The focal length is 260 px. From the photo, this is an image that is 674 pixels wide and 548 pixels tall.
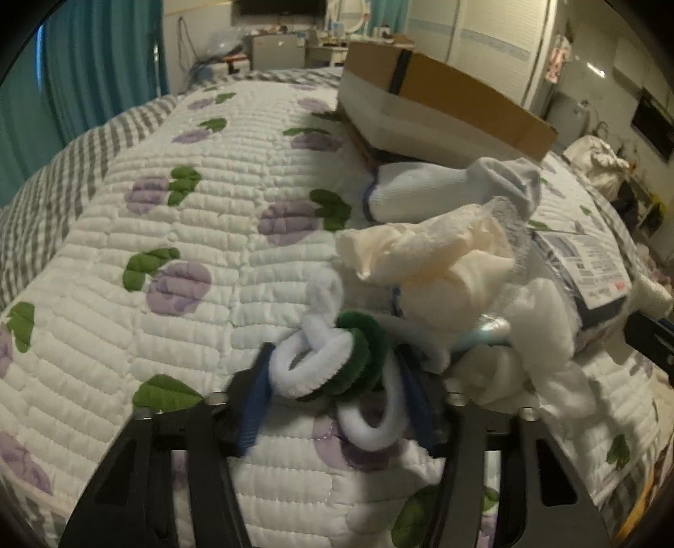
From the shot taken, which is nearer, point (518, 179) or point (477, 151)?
point (518, 179)

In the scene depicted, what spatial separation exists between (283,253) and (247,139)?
146 millimetres

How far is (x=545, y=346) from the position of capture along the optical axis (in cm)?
8.5

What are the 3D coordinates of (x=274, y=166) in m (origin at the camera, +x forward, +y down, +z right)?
(0.205, -0.101, -0.052)

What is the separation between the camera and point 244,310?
0.143 meters

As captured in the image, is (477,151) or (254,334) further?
(477,151)

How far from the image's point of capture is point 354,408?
10.3cm

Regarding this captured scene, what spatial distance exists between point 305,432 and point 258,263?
4.19 inches

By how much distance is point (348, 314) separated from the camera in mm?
112

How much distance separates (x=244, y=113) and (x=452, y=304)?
306mm

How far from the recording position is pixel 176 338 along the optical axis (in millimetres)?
127

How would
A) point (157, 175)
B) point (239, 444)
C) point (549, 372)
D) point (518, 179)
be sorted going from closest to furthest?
point (239, 444) → point (549, 372) → point (518, 179) → point (157, 175)

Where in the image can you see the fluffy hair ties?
[319,363]

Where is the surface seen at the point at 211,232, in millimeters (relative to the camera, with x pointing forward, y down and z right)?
(170, -37, -88)

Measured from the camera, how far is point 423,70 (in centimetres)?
12.9

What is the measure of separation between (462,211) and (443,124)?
0.122 meters

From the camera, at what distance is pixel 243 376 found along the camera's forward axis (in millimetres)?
90

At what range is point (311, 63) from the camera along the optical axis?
147.3 centimetres
